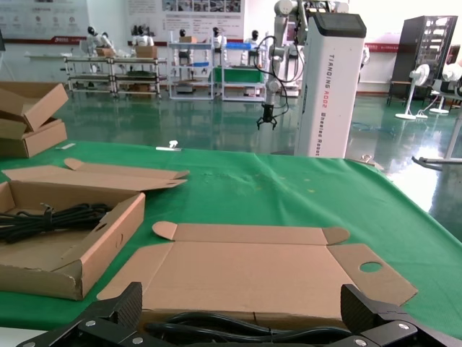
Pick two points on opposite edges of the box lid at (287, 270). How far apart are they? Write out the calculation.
Actual size ≈ 33.5 cm
Edges: (126, 263), (403, 276)
Size in the image = √((403 - 126)² + (276 - 263)²) = 277 px
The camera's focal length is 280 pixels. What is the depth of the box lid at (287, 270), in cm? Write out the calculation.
Distance = focal length × actual size / size in the image = 280 × 33.5 / 277 = 33.9 cm
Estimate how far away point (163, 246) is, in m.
0.390
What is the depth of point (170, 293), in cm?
28.3
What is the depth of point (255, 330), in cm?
23.0
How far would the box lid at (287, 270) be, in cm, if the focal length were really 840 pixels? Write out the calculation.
Distance = focal length × actual size / size in the image = 840 × 33.5 / 277 = 101.6 cm
